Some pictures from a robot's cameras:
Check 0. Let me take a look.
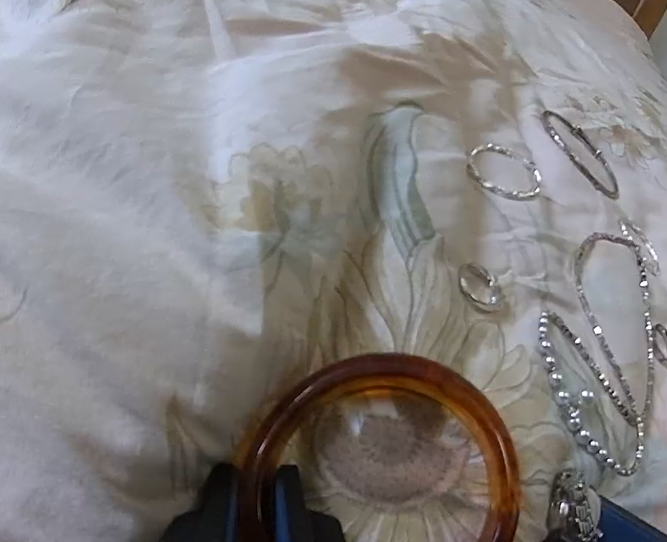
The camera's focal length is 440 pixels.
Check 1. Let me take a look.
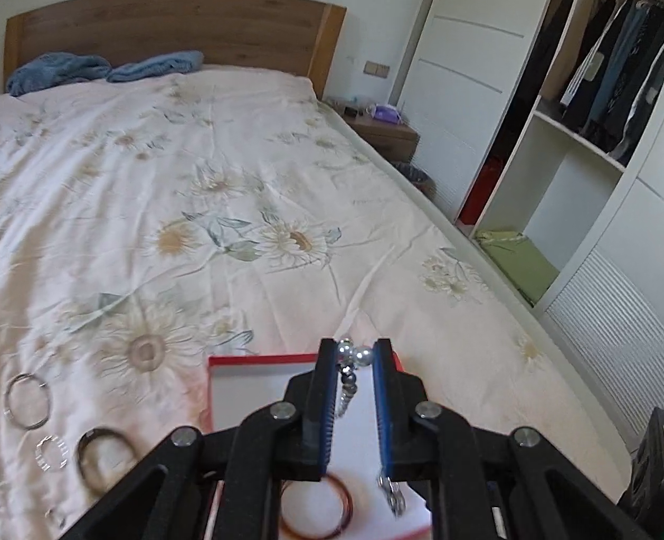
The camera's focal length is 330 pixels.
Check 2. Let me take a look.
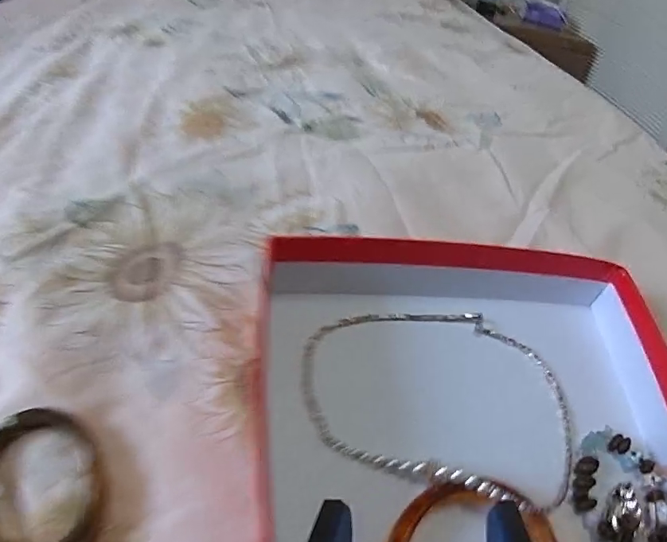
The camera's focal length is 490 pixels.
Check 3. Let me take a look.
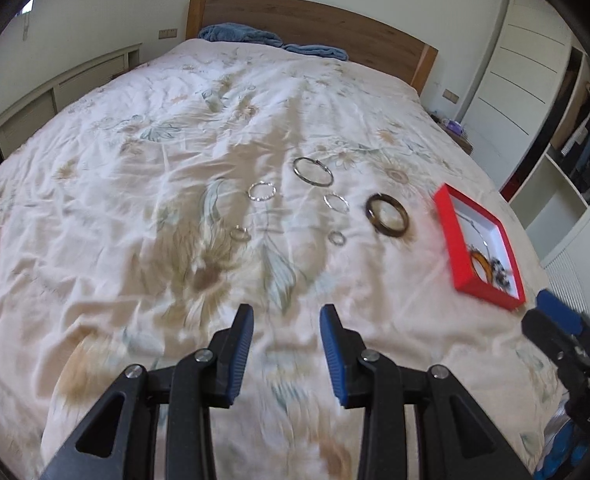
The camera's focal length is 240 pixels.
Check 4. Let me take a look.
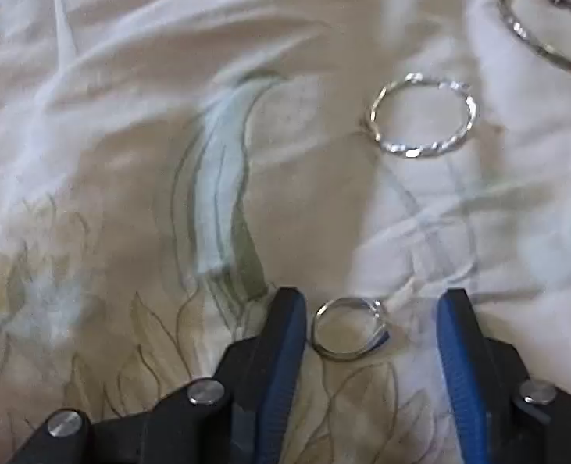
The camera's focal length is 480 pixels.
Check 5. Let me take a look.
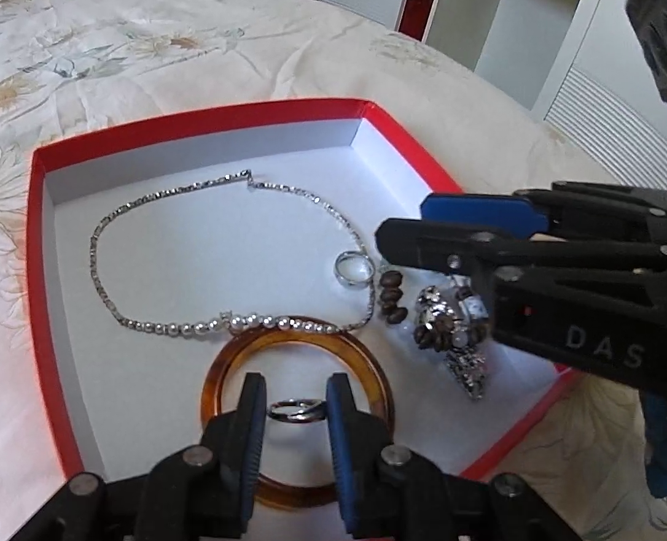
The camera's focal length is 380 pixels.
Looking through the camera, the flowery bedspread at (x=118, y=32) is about 350 millimeters away.
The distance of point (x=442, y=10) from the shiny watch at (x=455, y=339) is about 1462 millimeters.
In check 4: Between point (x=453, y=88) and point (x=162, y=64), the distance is 104 millimeters.
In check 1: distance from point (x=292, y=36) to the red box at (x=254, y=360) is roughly 1636 millimeters
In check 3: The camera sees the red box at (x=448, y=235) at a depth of 327 millimeters.
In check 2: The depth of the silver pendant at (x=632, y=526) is 170 millimeters.
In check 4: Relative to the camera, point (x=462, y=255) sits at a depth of 128 millimeters.
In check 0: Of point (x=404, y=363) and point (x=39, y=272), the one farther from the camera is point (x=404, y=363).
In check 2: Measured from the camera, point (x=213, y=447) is 202 millimeters away.
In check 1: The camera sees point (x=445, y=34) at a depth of 1332 millimeters.
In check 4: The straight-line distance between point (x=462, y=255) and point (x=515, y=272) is 16 millimeters.
